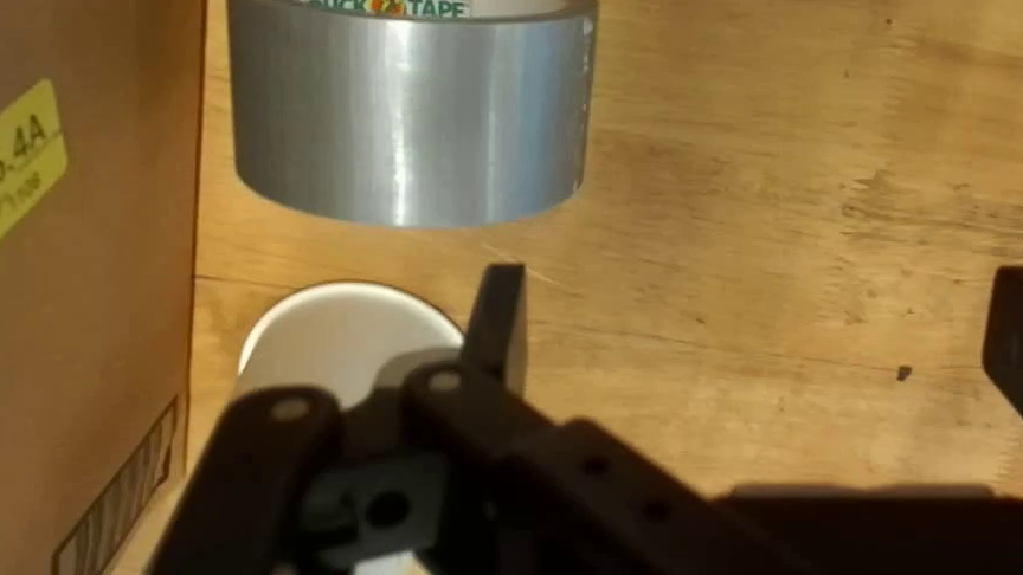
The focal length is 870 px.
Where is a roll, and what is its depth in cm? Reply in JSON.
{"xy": [411, 68], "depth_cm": 18.1}
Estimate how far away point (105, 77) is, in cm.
22.3
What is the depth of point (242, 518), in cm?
8.9
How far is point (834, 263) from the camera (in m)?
0.297
